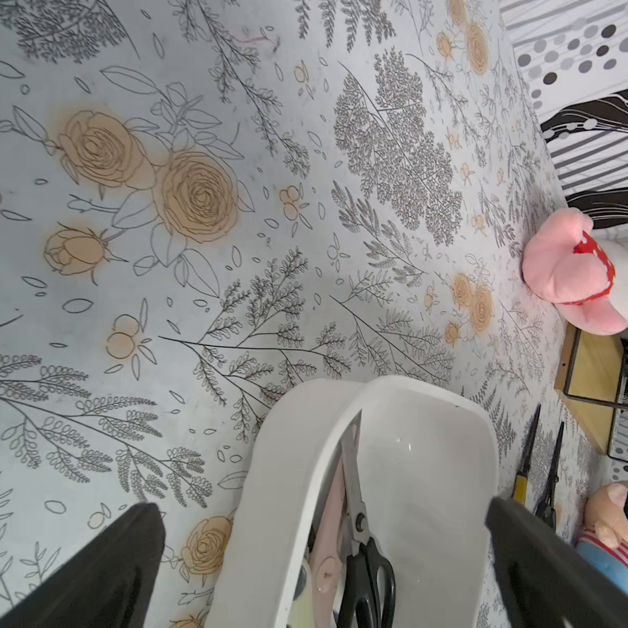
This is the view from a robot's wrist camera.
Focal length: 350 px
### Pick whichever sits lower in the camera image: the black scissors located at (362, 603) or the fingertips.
In the camera image, the black scissors located at (362, 603) appears lower than the fingertips.

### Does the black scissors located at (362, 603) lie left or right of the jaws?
Going by the photo, right.

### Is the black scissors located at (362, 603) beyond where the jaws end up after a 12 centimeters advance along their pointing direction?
no

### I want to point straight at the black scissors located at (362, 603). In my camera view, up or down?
That's a move down.

